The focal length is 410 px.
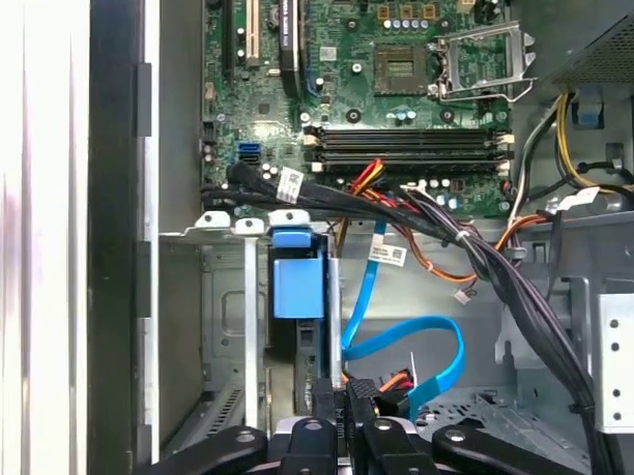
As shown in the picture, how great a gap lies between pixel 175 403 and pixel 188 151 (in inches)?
6.34

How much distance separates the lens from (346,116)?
32.9 cm

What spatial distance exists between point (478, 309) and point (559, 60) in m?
0.19

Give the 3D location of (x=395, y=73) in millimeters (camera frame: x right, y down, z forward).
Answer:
(63, -131, 330)

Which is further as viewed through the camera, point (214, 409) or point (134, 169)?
point (214, 409)

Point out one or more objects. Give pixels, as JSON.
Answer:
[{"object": "blue flat cable", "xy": [400, 329]}]

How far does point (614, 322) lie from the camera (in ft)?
0.59

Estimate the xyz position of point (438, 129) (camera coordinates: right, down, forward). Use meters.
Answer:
(0.095, -0.084, 0.321)

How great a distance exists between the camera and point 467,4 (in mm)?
323

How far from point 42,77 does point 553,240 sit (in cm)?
41.5

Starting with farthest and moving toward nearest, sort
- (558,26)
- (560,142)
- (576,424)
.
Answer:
1. (560,142)
2. (558,26)
3. (576,424)

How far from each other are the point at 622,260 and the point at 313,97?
0.769 feet

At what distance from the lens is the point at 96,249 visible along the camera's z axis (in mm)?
166

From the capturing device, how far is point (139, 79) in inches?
6.77

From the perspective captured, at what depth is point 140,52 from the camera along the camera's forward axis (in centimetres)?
17.3

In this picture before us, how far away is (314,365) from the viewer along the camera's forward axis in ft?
0.61

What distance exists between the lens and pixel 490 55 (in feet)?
1.09
